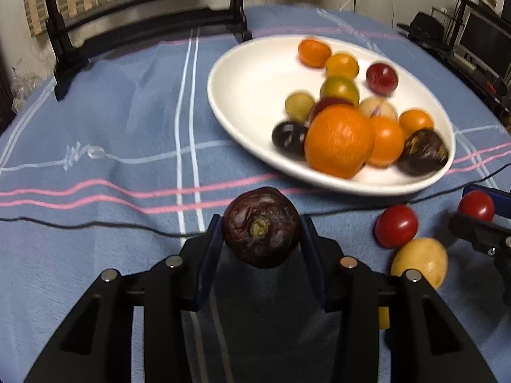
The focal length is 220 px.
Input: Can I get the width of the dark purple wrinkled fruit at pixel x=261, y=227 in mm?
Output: 39 millimetres.
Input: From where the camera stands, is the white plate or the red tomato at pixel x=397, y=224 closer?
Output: The red tomato.
